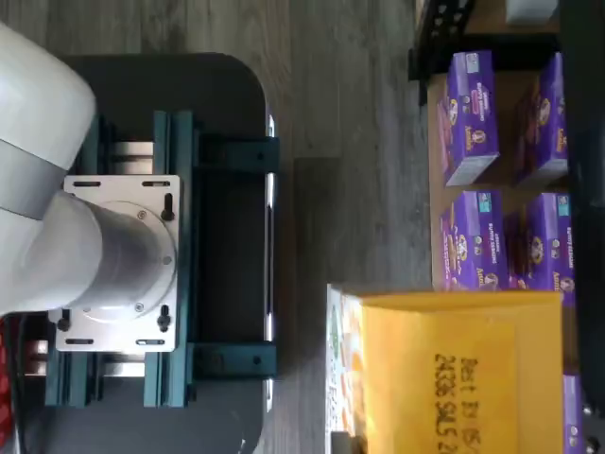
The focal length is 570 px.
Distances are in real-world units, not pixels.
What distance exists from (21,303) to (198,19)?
829 mm

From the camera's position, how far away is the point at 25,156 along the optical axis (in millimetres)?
329

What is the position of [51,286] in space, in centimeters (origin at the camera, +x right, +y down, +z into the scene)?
(-18.3, 3.4, 40.4)

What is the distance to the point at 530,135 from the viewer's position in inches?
31.96

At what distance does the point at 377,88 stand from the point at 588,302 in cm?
78.6

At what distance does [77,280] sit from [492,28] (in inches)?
30.89

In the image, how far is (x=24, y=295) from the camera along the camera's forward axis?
376 millimetres

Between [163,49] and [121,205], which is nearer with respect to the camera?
[121,205]

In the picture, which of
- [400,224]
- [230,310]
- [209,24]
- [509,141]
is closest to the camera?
[230,310]

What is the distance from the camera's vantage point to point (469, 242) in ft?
2.35

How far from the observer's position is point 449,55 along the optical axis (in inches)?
35.64

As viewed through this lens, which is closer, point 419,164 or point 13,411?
point 13,411

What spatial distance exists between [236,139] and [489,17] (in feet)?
1.73

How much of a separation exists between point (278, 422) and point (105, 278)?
0.57 m

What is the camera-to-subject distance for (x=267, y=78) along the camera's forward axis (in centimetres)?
105.1

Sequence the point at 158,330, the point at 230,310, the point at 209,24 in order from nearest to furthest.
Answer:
the point at 158,330 < the point at 230,310 < the point at 209,24

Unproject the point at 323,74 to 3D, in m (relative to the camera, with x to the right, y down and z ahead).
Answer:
(0.024, -0.298, 1.044)

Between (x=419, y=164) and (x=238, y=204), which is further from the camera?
(x=419, y=164)

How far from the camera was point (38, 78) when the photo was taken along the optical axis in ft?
1.06

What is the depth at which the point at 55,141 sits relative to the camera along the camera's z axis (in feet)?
1.12

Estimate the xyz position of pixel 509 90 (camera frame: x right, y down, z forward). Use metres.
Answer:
(0.326, -0.240, 0.938)

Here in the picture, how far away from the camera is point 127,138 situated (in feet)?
2.27

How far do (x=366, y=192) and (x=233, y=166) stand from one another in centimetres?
40.4
